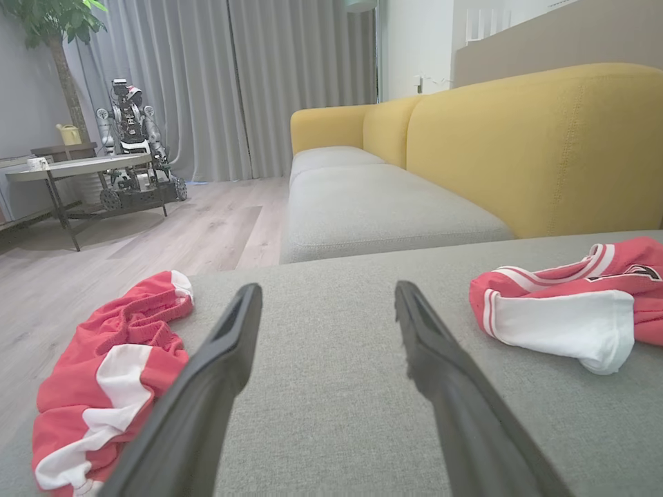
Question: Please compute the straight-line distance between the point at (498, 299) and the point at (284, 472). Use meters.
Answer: Straight line: 0.238 m.

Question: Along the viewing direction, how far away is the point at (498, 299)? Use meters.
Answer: 0.326 m from the camera.

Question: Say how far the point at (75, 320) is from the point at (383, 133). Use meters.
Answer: Around 1.851 m, point to point.

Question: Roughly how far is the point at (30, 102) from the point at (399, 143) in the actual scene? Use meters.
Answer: Just about 2.781 m.

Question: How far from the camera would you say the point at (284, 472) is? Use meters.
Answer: Its depth is about 0.249 m.

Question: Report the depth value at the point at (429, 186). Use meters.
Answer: The point at (429, 186) sits about 1.167 m away.

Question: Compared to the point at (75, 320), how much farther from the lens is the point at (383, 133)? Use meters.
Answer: Approximately 0.960 m.

